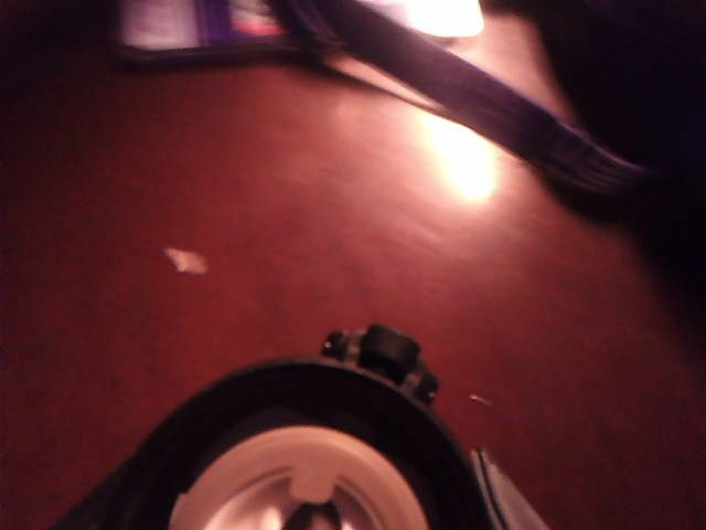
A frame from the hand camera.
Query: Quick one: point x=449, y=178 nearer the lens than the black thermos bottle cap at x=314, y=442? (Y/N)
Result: N
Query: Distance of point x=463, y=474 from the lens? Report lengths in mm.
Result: 78mm
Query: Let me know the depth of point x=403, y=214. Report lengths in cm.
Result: 14.1cm
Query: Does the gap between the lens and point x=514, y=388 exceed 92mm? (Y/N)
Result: Y
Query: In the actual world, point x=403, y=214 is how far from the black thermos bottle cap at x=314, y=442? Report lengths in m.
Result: 0.078m
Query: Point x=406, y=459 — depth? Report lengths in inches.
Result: 3.2in
